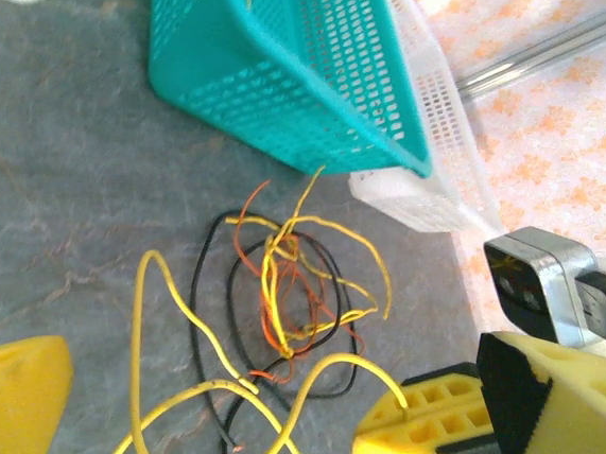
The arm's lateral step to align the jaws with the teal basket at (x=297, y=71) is 12 mm right.
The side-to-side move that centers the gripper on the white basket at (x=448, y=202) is 169 mm right.
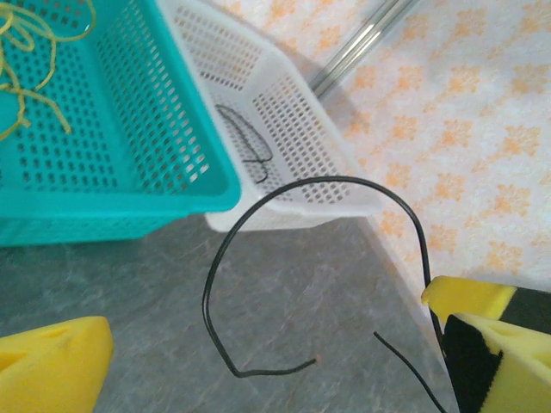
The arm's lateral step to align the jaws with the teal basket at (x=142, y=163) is 132 mm left.
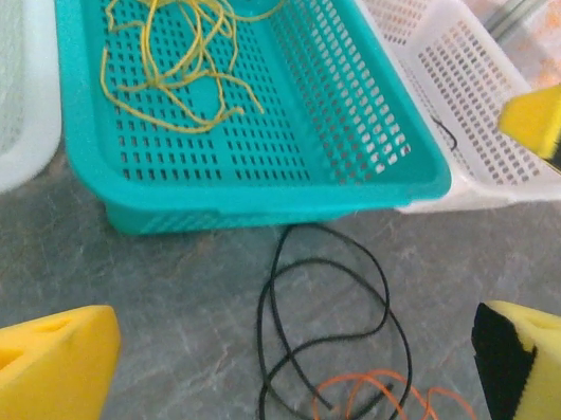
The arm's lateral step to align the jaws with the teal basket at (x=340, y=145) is 42 mm right.
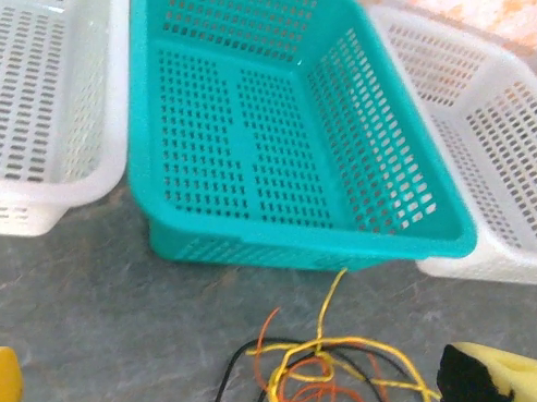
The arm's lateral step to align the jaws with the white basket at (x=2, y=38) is 213 mm left.
